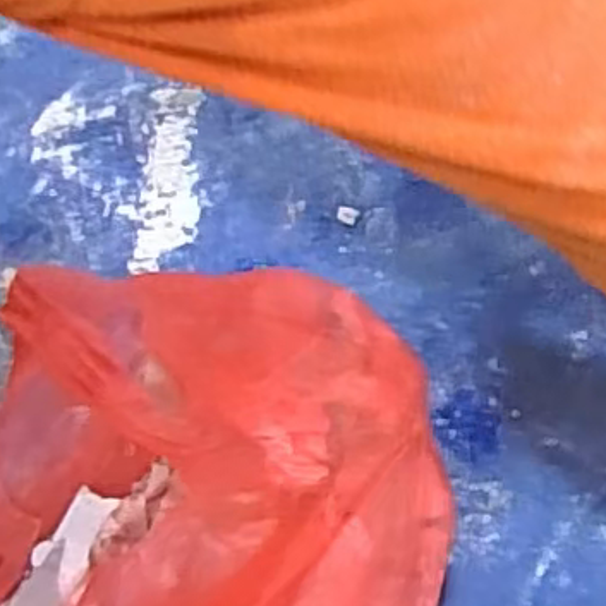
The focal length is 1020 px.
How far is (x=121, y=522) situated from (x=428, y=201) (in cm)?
26.0

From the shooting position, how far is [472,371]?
0.58m

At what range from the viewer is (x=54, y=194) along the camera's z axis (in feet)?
2.02

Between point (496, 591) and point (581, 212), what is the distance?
33.7 cm

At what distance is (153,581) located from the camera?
0.49 meters

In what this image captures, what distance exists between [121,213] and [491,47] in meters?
0.41

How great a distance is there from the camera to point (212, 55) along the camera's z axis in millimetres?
255

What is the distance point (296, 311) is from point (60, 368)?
0.16 m

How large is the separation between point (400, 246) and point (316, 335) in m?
0.10

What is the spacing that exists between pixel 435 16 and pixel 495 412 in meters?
0.38

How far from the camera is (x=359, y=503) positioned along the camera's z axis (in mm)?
510

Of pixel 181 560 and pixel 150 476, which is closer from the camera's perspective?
pixel 181 560

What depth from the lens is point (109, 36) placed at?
0.25m

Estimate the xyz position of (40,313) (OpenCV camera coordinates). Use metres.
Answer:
(-0.102, 0.004, 0.401)

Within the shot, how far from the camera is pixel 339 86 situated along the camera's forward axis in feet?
0.84

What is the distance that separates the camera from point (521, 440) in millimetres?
576

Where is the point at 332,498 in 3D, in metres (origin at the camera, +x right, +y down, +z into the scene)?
(0.015, 0.099, 0.511)

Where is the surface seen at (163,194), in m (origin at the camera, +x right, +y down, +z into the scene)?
(-0.083, -0.065, 0.622)

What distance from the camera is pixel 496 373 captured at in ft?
1.91
